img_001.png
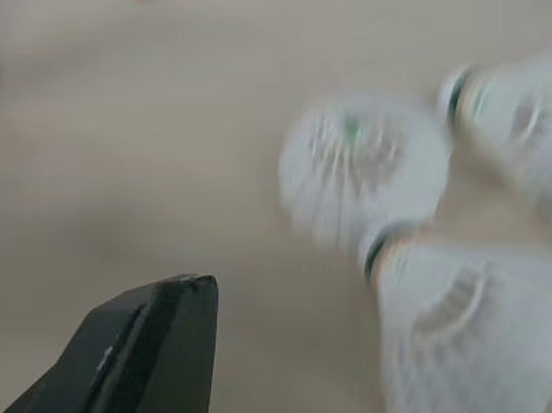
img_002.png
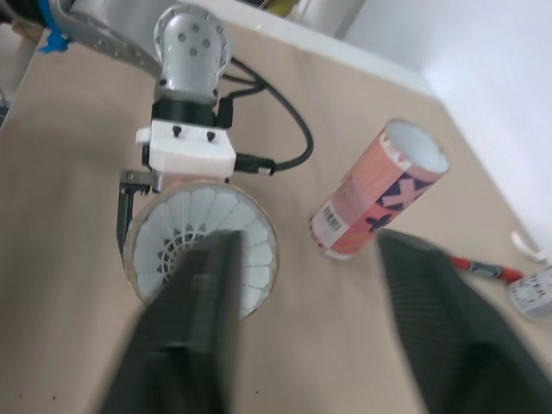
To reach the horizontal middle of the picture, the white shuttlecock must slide right.
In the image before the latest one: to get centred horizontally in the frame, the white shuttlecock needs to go left.
